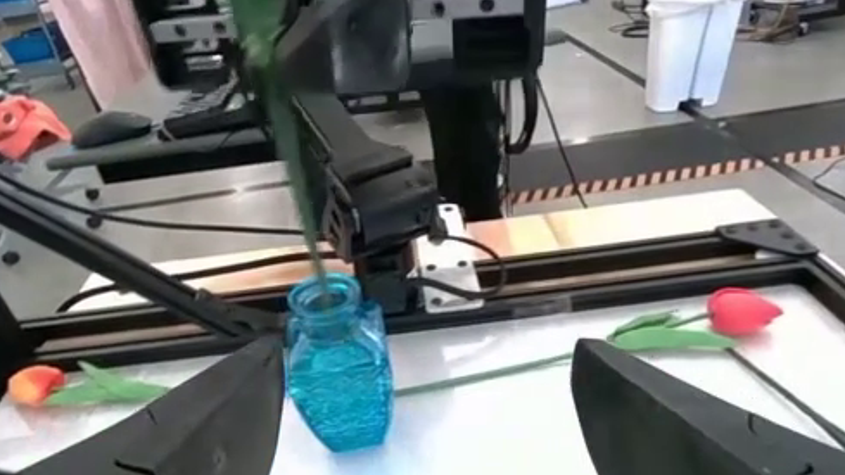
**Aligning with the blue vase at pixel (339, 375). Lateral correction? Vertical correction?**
Move 3.7 cm left and 13.1 cm down.

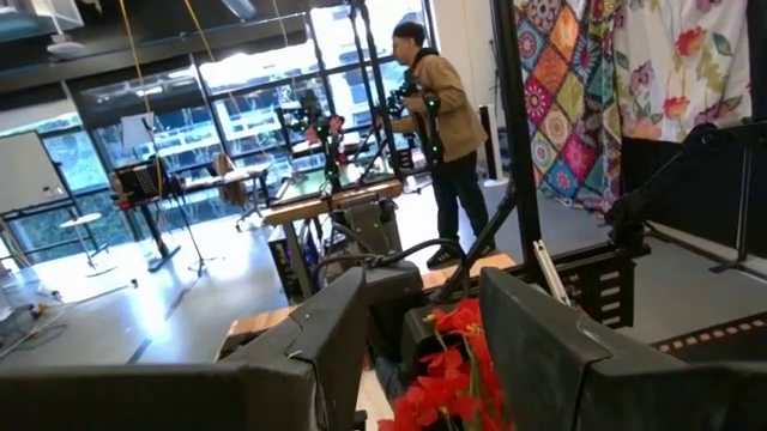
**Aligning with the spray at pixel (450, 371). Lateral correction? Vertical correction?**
Move 3.1 cm right and 13.0 cm down.

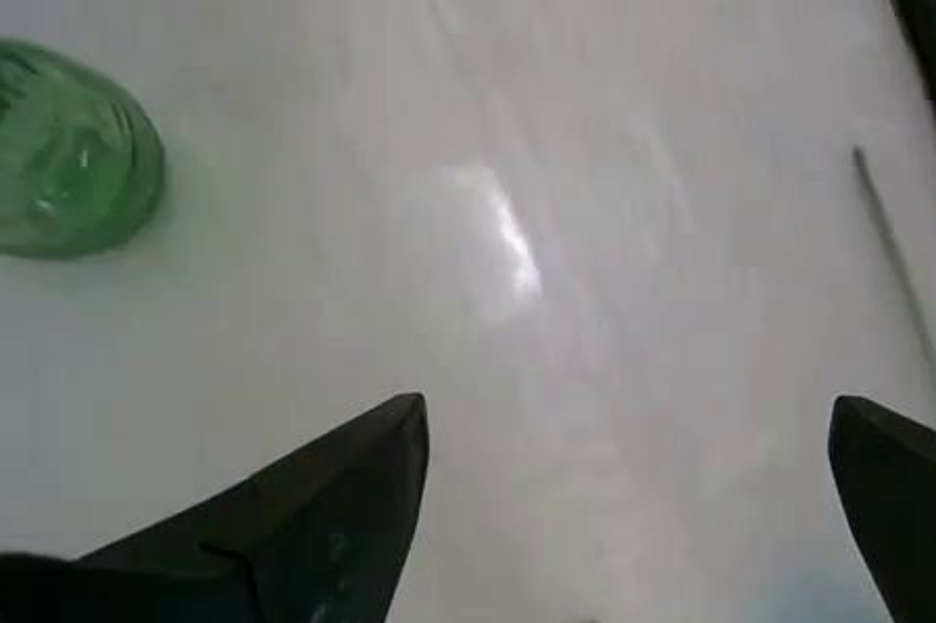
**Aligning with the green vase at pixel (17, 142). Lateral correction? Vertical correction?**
Move 17.6 cm left and 3.4 cm up.

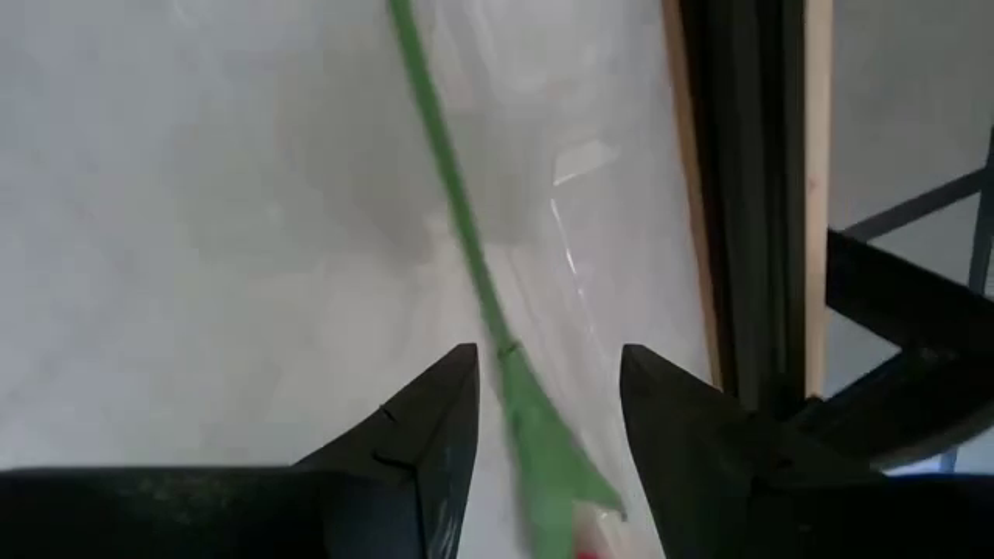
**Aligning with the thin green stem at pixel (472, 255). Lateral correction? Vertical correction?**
Move 1.9 cm left and 1.5 cm up.

